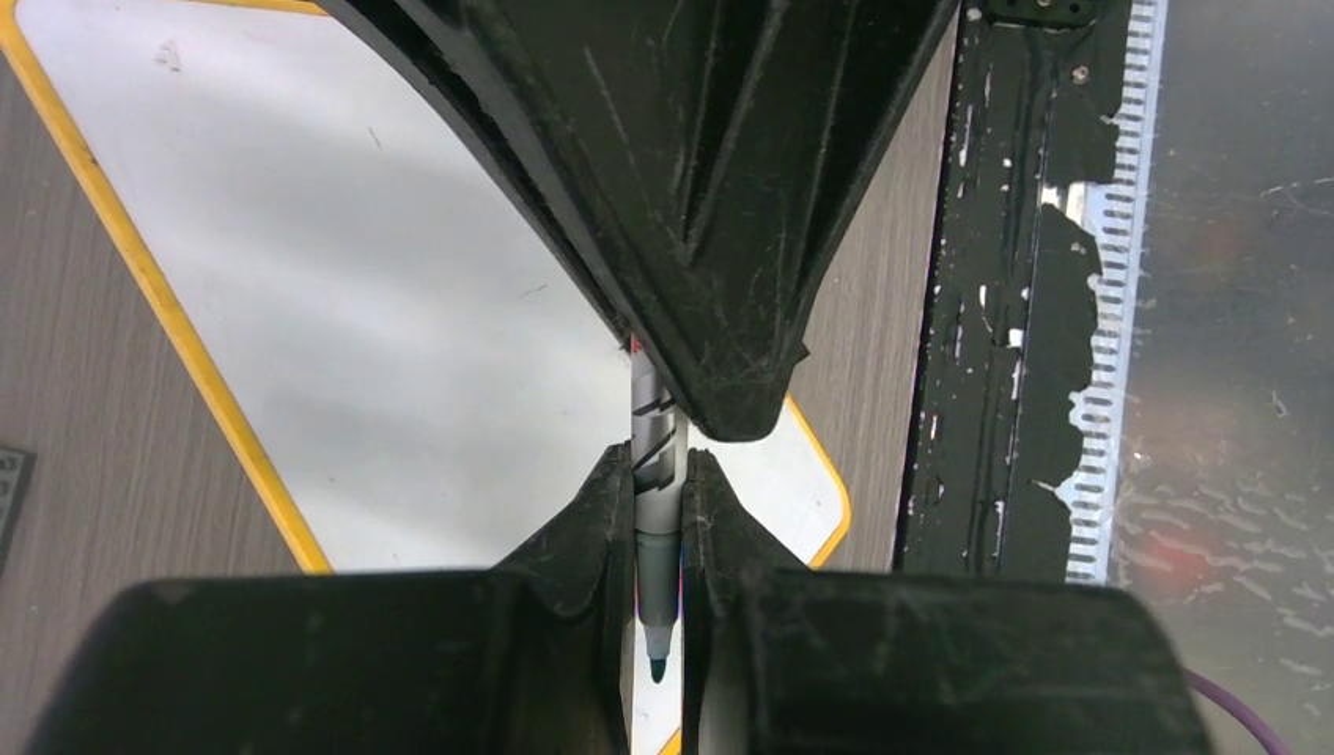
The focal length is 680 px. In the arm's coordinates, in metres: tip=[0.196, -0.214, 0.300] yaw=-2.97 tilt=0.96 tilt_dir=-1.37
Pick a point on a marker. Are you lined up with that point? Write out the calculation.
Marker: pixel (659, 425)
Spot straight below the gripper: (681, 446)
Offset right in the picture ≈ 0.003 m
Offset up in the picture ≈ 0.008 m
Picture right, in the arm's axes = (cos(yaw), sin(yaw)) = (cos(-2.97), sin(-2.97)) = (-0.985, -0.171)
Picture up, in the arm's axes = (-sin(yaw), cos(yaw)) = (0.171, -0.985)
Move = offset right × picture right + offset up × picture up = 0.003 × (-0.985, -0.171) + 0.008 × (0.171, -0.985) = (-0.002, -0.008) m
Goal = tip + move = (0.196, -0.214) + (-0.002, -0.008) = (0.194, -0.222) m
Distance to move = √((-0.002)² + (-0.008)²) = 0.008 m
Lined up (within 0.02 m)? 0.008 < 0.02, so yes
